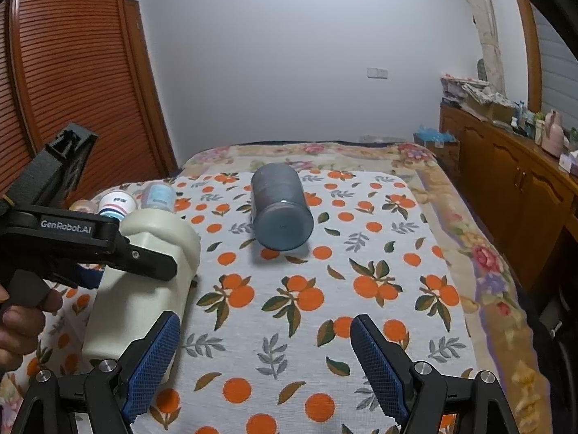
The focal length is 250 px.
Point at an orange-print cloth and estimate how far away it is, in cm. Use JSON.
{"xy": [312, 303], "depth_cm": 21.5}
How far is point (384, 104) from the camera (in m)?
1.671
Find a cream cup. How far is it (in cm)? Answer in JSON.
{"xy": [141, 286], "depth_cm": 16.4}
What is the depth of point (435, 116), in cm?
158.8
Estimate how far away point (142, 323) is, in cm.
14.7
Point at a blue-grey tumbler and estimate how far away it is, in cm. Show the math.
Position in the image: (280, 213)
Edges: (252, 207), (308, 206)
Size in pixels = sqrt((308 - 252)^2 + (207 - 206)^2) = 56 px
True size ≈ 5.8 cm
Distance from the camera = focal length * true size / size in pixels = 250 * 5.8 / 56 = 25.9 cm
